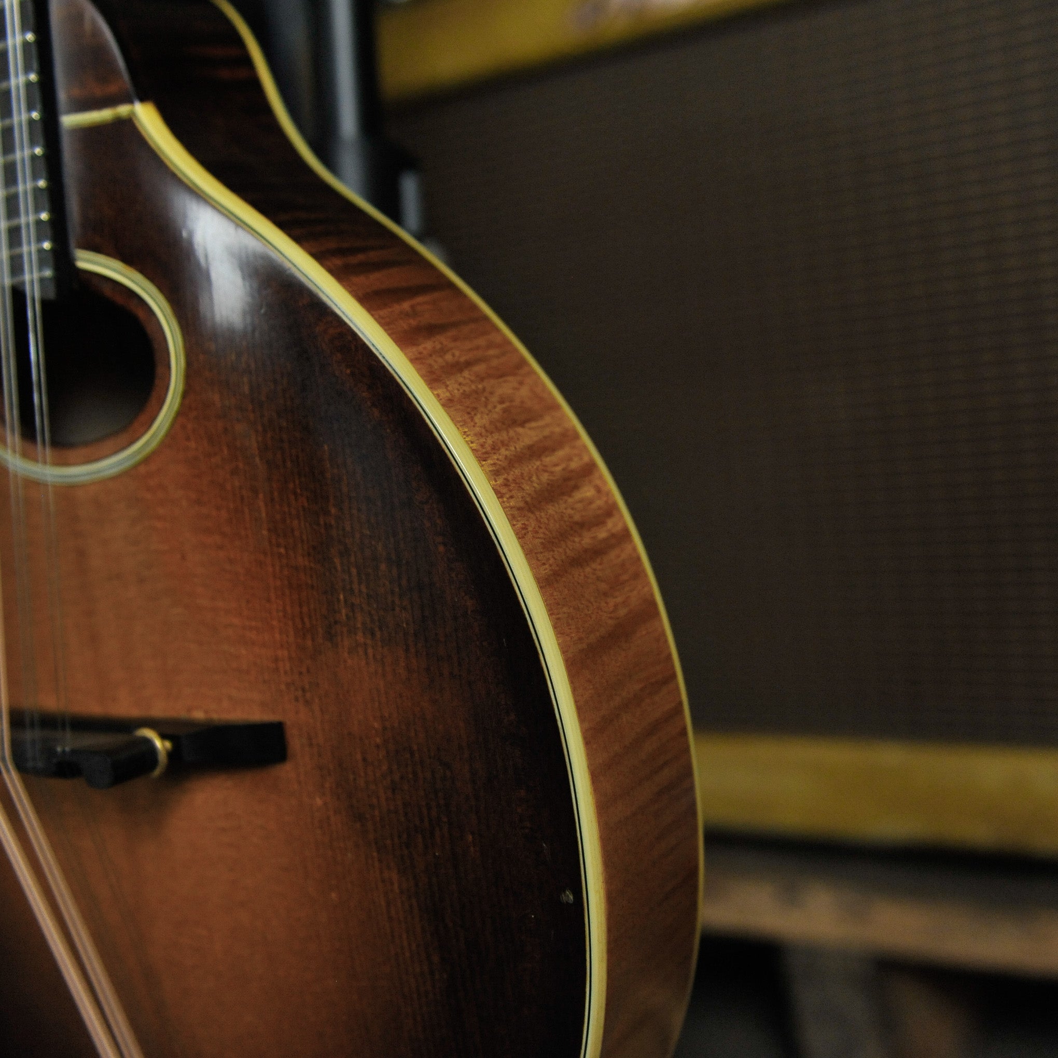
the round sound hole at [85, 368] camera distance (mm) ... 353
